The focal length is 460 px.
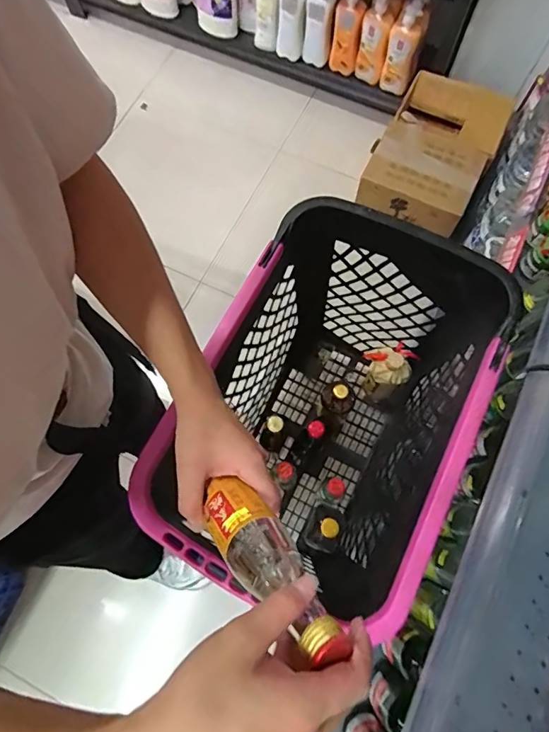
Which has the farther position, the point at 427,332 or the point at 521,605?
the point at 427,332

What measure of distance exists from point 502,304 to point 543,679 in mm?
479

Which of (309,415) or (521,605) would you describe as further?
(309,415)

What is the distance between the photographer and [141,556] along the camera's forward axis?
1.067m

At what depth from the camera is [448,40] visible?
1281mm

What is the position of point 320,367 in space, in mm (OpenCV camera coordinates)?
(110, 5, 1088)

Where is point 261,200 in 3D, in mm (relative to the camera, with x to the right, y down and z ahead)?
(-51, -637, 1765)

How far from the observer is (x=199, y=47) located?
160.5cm

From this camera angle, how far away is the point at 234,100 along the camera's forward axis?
1657mm

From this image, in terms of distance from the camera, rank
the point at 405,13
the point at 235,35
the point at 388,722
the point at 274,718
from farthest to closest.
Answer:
the point at 235,35
the point at 405,13
the point at 388,722
the point at 274,718

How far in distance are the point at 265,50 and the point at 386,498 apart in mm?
1456

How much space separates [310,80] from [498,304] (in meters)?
1.207

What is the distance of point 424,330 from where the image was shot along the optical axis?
0.865 metres

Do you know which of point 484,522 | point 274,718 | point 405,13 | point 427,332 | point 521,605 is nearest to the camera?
point 274,718

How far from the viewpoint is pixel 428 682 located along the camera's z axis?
485 millimetres

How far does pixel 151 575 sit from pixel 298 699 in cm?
98.8

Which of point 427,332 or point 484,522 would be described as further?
point 427,332

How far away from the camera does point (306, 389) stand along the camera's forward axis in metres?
1.066

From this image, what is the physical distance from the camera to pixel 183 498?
1.312 feet

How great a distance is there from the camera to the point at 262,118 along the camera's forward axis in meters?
1.649

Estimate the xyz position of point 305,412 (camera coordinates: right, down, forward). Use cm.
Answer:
(7.4, 10.9, 107.1)

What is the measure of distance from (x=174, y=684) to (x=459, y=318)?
69.5cm

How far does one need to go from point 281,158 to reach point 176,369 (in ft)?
4.812
